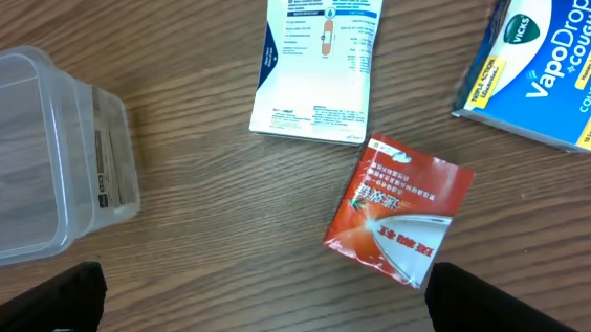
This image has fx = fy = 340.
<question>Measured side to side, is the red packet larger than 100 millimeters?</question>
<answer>no</answer>
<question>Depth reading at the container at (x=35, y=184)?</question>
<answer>326 millimeters</answer>
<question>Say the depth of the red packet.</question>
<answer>228 millimeters</answer>
